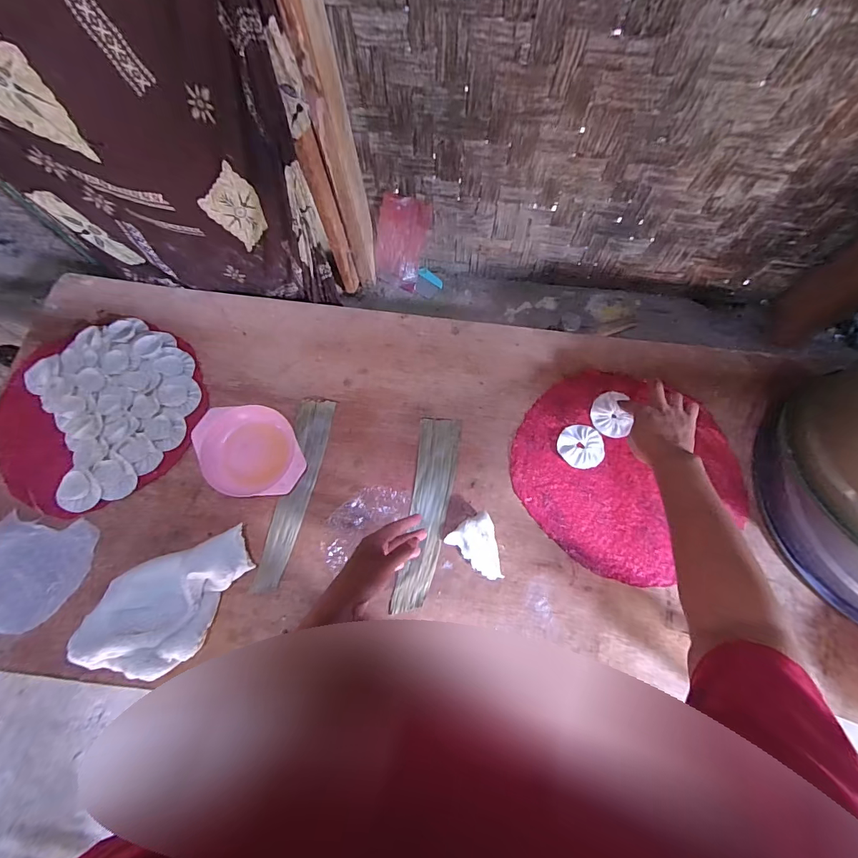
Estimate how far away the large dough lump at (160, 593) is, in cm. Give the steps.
Endpoints: (240, 524), (126, 678)
True size ≈ 27.1 cm
Size in pixels = √((240 - 126)² + (678 - 524)²) = 192 px
Focal length ≈ 400 px
Distance from the camera = focal length · true size / size in pixels = 400 · 27.1 / 192 = 56.5 cm
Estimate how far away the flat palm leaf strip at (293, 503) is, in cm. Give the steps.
Endpoints: (319, 399), (268, 591)
True size ≈ 31.8 cm
Size in pixels = √((319 - 268)² + (591 - 399)²) = 199 px
Distance from the camera = focal length · true size / size in pixels = 400 · 31.8 / 199 = 63.9 cm
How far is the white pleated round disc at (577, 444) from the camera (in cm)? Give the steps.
Endpoints: (556, 447), (604, 447)
True size ≈ 7.9 cm
Size in pixels = 604 - 556 = 48 px
Distance from the camera = focal length · true size / size in pixels = 400 · 7.9 / 48 = 65.8 cm
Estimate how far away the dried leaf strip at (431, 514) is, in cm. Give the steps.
Endpoints: (443, 419), (410, 610)
True size ≈ 30.4 cm
Size in pixels = √((443 - 410)² + (610 - 419)²) = 194 px
Distance from the camera = focal length · true size / size in pixels = 400 · 30.4 / 194 = 62.7 cm
